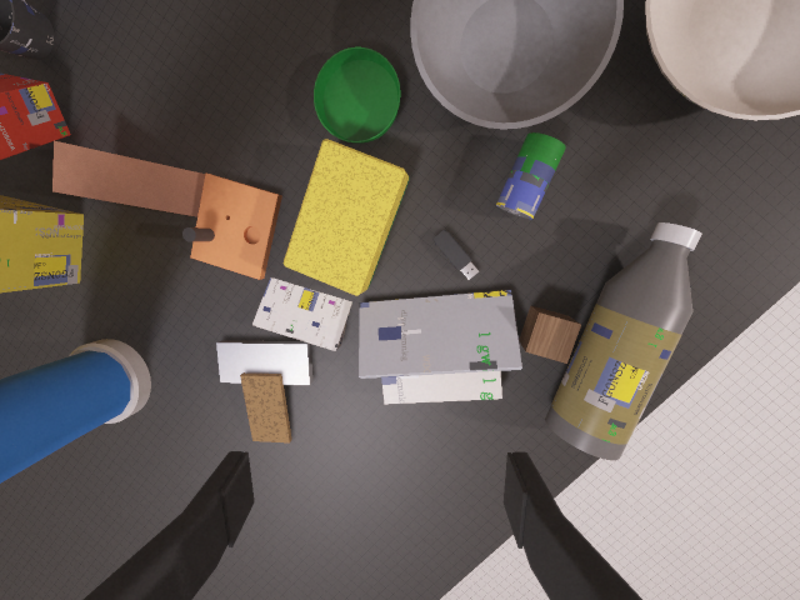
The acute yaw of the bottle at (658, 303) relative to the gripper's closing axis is 71°.
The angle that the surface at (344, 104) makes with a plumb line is 90°.
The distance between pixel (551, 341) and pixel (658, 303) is 8.1 cm.
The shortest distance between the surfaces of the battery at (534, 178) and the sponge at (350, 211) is 8.0 cm.
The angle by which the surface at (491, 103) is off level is 41°.
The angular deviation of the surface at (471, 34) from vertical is 90°.
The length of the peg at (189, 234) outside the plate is 2.8 cm.
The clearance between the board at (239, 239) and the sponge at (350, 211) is 3.1 cm.
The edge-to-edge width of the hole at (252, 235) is 1.7 cm.
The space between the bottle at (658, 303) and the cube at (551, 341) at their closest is 0.5 cm.
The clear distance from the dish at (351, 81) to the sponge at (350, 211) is 0.6 cm.
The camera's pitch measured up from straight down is 12°.
